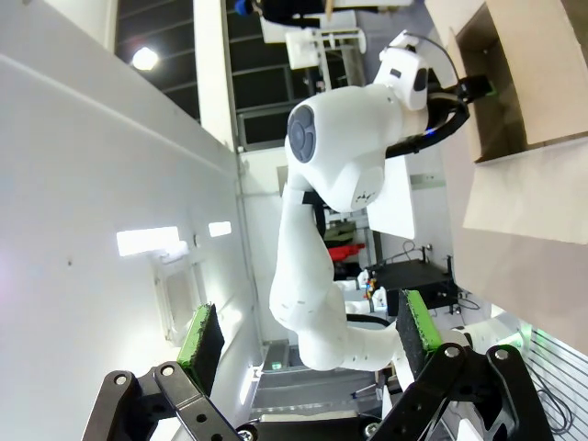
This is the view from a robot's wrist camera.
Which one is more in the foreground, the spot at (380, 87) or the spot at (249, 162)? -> The spot at (380, 87)
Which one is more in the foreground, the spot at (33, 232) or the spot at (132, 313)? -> The spot at (33, 232)
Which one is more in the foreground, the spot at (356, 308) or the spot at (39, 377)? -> The spot at (39, 377)
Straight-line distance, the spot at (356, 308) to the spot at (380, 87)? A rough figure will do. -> Around 2.22 metres
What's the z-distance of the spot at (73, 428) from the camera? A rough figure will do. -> Around 1.13 metres
